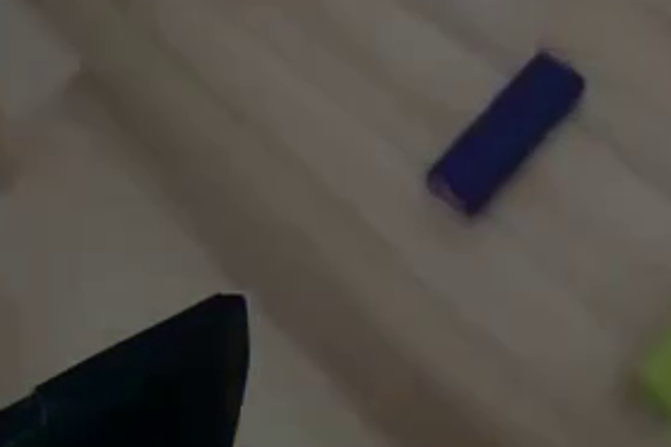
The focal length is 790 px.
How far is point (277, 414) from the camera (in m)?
0.29
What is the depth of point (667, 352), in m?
0.28
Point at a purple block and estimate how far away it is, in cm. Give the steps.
Pixel: (508, 130)
Opposite edges: (482, 112), (531, 155)
Apparent span = √((531 − 482)² + (155 − 112)²) = 65 px
True span ≈ 2.6 cm
Distance from the camera = focal length × true span ÷ apparent span = 790 × 2.6 ÷ 65 = 31.6 cm
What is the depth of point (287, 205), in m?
0.32
